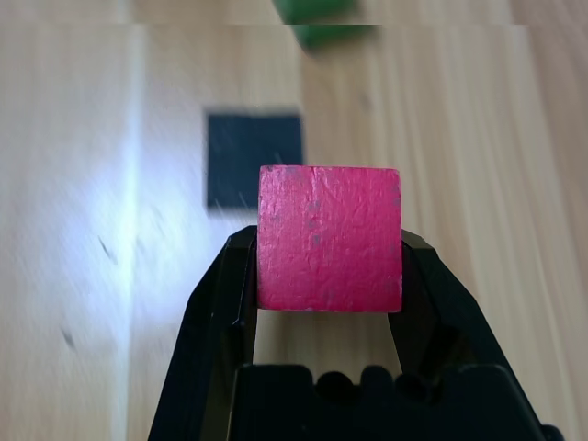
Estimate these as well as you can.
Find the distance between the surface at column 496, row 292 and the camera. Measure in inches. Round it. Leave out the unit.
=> 7
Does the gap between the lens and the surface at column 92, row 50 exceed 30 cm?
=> no
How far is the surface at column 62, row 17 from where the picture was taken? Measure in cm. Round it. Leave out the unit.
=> 18
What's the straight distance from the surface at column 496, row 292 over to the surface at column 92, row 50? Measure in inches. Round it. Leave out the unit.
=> 9
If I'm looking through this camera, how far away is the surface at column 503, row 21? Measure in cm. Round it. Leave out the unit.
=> 21
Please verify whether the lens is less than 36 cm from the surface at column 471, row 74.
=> yes
